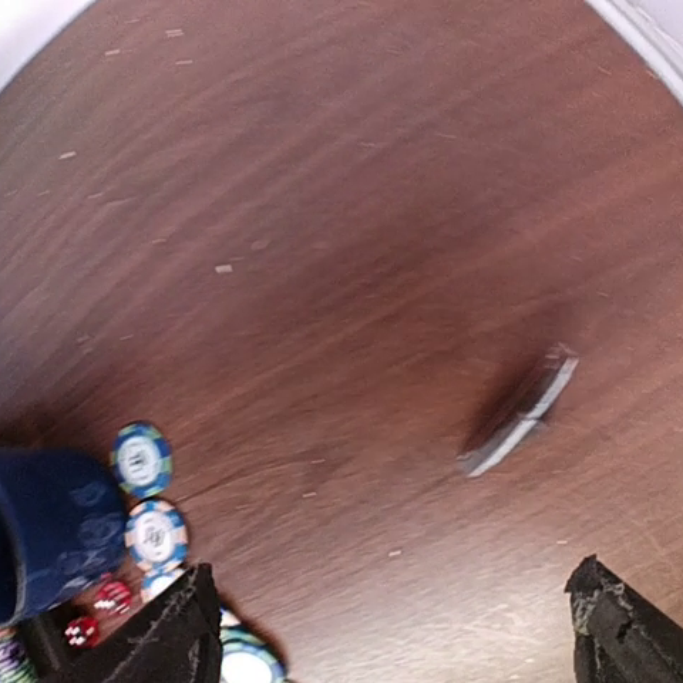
Swiping the chip at (141, 454) toward the gripper: right or left, from the camera's view?

right

Panning which way, right or left, would be a mistake if you want the chip at (141, 454) centred in the shot?

right

